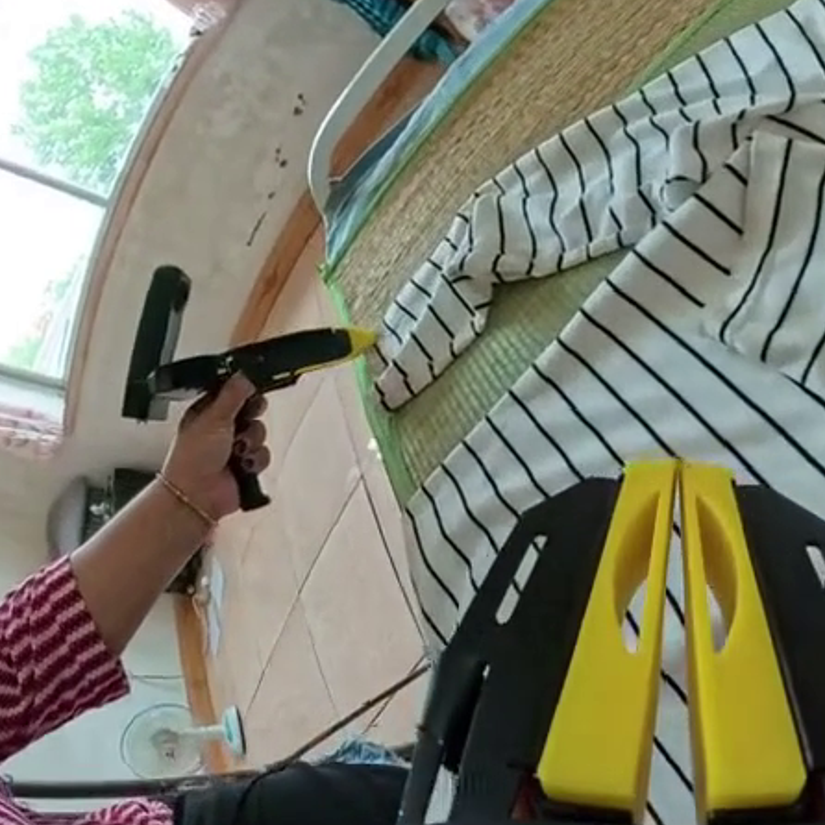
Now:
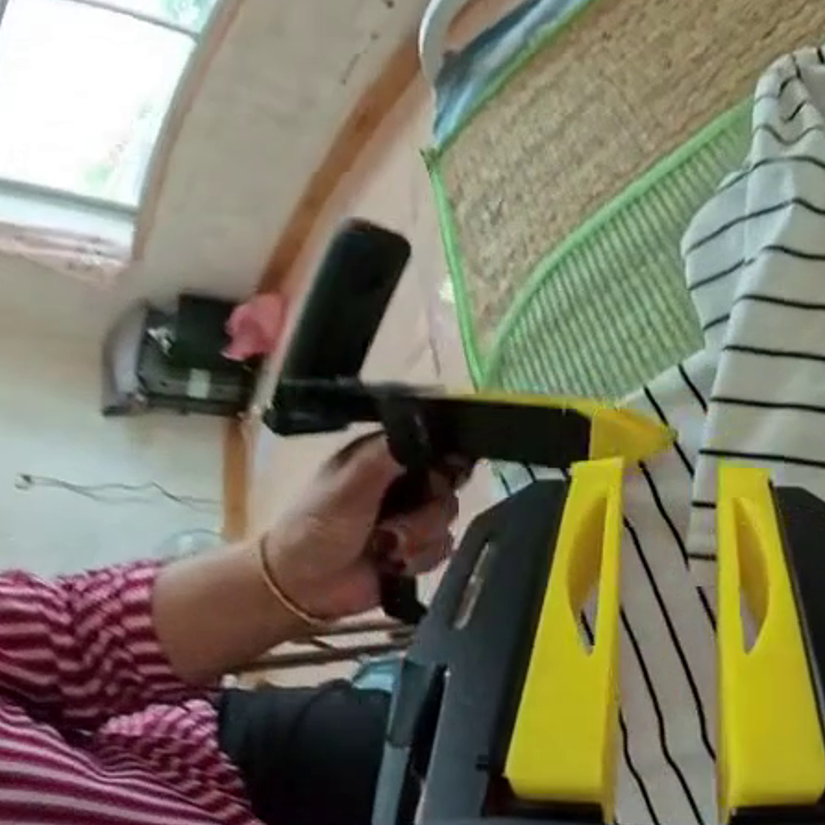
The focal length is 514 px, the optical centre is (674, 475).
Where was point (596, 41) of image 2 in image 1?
[451, 146]
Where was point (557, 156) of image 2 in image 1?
[428, 243]
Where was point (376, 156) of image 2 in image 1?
[286, 312]
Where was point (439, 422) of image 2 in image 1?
moved
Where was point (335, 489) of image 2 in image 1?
moved
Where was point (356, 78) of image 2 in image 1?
[259, 239]
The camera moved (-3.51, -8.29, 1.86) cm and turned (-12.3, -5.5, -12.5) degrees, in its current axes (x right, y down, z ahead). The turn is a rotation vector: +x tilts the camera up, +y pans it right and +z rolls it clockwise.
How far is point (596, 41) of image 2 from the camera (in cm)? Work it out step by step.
Same point in image 1: (451, 146)
Lens distortion: too large to triangulate
Depth ≈ 33.3 cm
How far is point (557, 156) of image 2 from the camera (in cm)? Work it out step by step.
Same point in image 1: (428, 243)
Lens distortion: too large to triangulate
Depth ≈ 33.6 cm
